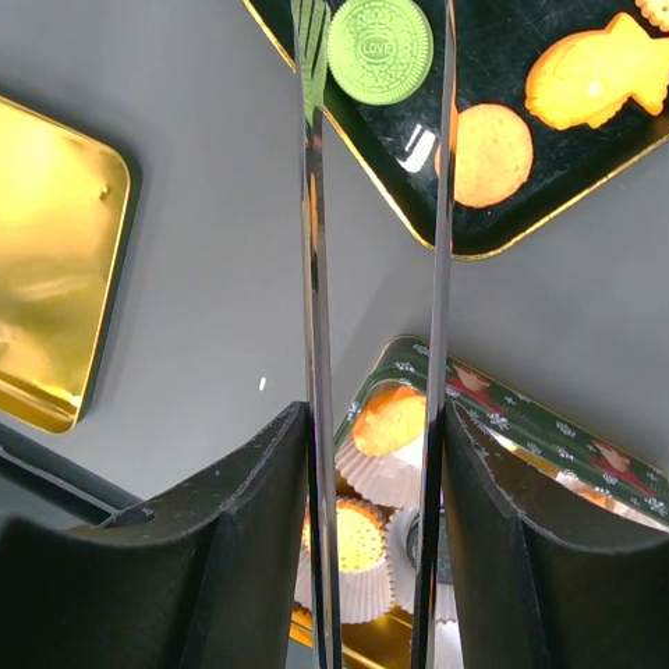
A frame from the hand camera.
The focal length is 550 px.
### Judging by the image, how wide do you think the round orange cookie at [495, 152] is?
approximately 32mm

